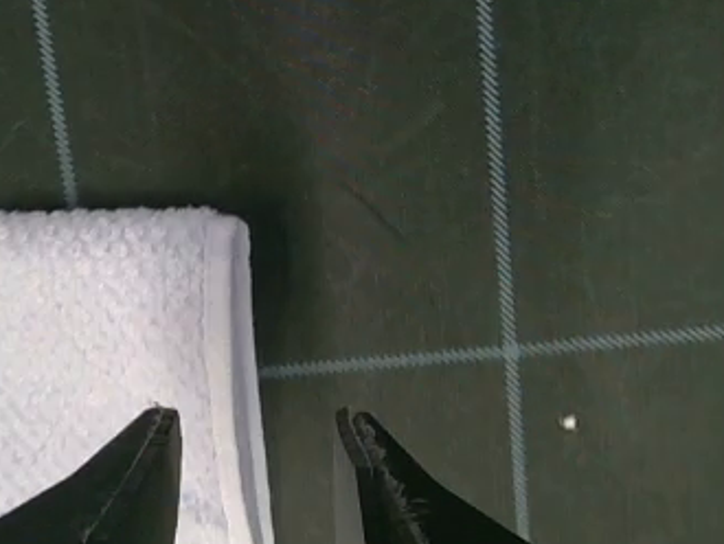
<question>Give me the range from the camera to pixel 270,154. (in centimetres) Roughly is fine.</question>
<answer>From where the picture was taken, pixel 270,154 is about 21 cm away.</answer>
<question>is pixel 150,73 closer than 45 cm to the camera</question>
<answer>Yes.</answer>
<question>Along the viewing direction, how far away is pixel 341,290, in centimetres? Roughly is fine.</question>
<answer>The camera sees pixel 341,290 at a depth of 21 cm.</answer>
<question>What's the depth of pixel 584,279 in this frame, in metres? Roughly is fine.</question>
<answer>From the lens, pixel 584,279 is about 0.21 m away.</answer>
